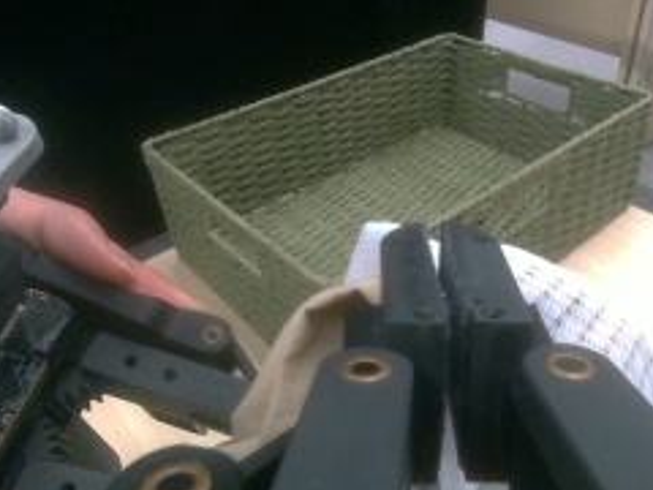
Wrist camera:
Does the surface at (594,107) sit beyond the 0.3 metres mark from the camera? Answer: yes
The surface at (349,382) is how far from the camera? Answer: 0.067 metres
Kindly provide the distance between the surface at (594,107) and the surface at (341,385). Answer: 0.571 metres
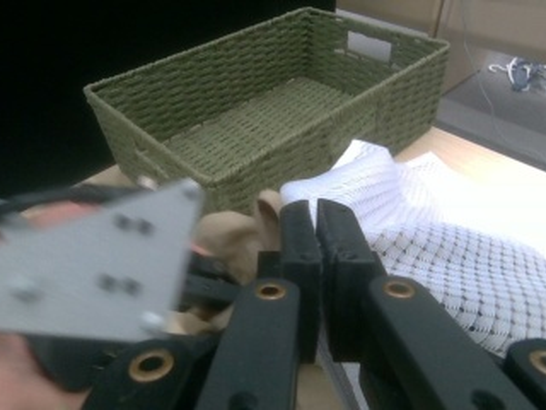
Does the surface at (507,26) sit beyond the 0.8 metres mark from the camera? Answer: yes
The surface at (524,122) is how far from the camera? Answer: 1.567 metres
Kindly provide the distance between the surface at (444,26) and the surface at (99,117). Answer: 1.515 metres
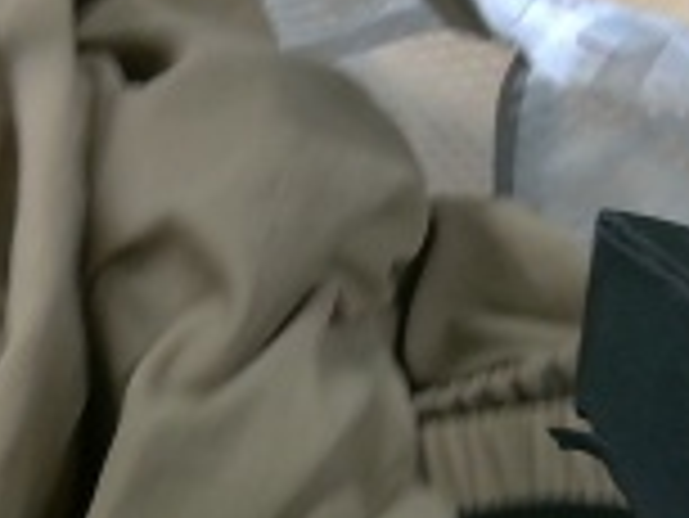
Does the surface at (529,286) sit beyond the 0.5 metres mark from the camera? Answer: no
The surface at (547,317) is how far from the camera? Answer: 0.260 metres
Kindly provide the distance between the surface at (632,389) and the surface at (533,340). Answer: 0.164 metres
